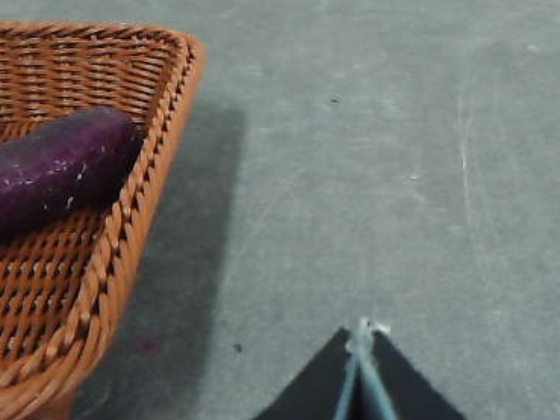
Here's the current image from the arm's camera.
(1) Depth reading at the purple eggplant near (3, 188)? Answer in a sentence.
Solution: The purple eggplant near (3, 188) has a depth from the camera of 0.306 m.
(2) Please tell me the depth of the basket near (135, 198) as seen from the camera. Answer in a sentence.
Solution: The distance between the lens and the basket near (135, 198) is 0.266 m.
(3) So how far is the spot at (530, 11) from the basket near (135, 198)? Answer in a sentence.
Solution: Taking depth into account, the spot at (530, 11) and the basket near (135, 198) are 0.544 m apart.
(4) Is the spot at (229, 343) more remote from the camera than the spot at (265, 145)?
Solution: Nope
